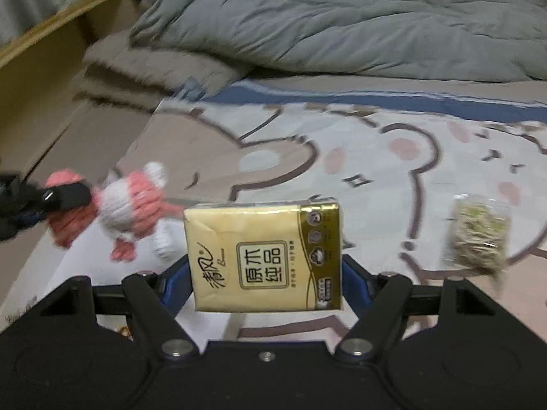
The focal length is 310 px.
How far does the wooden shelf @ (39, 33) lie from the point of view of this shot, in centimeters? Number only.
55.3

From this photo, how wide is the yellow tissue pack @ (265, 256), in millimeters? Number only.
62

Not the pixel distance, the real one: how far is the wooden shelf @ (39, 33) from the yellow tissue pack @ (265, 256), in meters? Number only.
0.848

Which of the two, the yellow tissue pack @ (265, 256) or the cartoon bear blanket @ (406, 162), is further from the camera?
cartoon bear blanket

